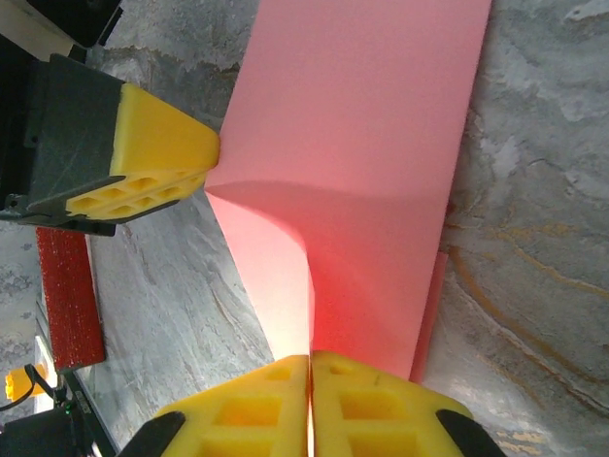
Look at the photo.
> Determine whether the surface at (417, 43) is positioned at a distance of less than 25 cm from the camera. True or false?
true
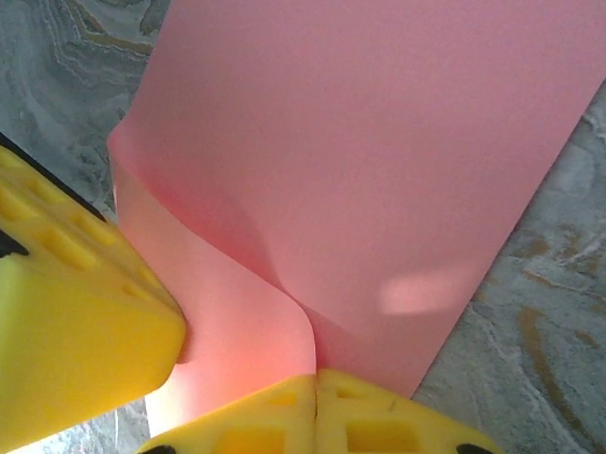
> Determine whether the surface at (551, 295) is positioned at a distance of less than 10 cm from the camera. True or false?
true
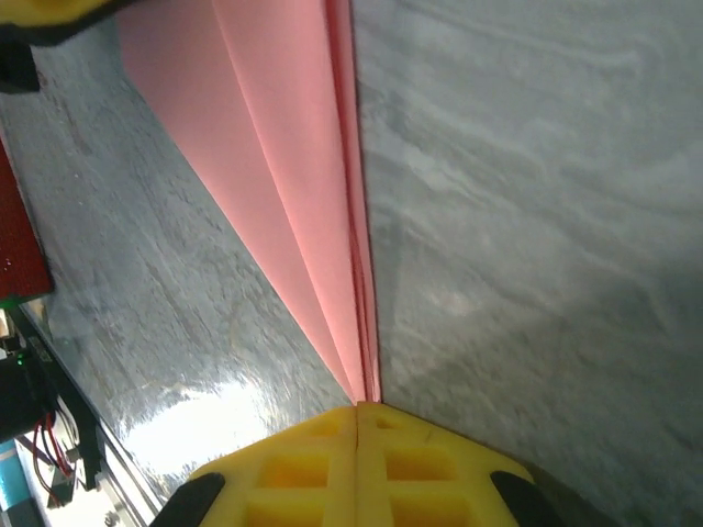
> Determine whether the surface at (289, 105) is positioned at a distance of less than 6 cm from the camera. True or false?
false
